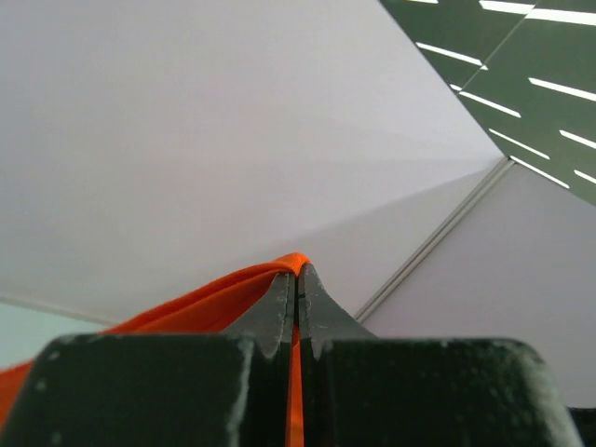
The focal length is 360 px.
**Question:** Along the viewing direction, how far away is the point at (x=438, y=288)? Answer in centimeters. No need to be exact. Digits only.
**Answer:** 107

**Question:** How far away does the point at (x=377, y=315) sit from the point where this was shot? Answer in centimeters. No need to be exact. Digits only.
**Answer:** 119

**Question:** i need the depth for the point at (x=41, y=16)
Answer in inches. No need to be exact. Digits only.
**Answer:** 21

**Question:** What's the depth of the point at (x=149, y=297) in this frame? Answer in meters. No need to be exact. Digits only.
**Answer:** 0.90

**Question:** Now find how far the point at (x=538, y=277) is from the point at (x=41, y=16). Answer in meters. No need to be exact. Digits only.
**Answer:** 1.12

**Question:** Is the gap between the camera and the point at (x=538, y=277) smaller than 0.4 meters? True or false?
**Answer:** false

